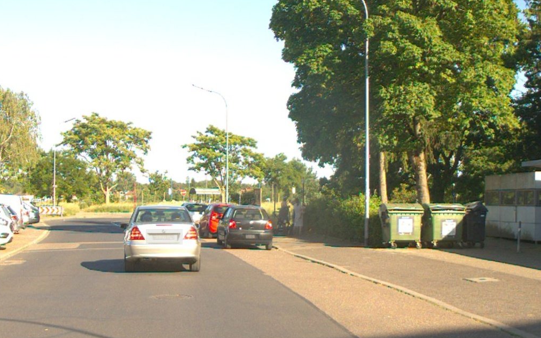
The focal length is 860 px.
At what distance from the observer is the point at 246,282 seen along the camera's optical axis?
1676 cm

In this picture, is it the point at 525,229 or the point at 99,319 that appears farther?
the point at 525,229

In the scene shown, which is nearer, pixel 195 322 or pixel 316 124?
pixel 195 322

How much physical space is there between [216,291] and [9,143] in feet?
220

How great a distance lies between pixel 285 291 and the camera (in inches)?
597

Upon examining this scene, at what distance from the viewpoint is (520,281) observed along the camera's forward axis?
17.0 meters

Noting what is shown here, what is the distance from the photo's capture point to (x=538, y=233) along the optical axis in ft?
99.1

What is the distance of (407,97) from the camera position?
30.5 m

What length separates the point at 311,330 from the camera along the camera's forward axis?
10.5 m

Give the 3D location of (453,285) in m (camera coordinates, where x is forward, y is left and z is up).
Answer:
(16.71, -3.46, -2.12)

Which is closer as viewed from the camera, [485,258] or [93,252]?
[485,258]

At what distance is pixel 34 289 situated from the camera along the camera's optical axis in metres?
15.1

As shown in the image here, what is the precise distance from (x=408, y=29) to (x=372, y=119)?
14.9ft

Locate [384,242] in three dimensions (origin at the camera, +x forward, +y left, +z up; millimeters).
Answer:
(29432, -3816, -2362)

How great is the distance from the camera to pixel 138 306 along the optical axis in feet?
41.3

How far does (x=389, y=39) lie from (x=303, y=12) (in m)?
3.98

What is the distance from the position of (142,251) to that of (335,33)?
1779 centimetres

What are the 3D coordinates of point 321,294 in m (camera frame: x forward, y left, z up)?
(14.64, -0.86, -2.02)

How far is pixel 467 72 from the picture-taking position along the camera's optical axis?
30.9 meters

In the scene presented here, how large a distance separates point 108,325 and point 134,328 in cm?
38

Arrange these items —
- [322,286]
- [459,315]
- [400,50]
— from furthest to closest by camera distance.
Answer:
[400,50], [322,286], [459,315]

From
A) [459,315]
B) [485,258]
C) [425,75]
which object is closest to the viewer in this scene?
[459,315]

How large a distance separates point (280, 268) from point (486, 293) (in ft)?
20.8
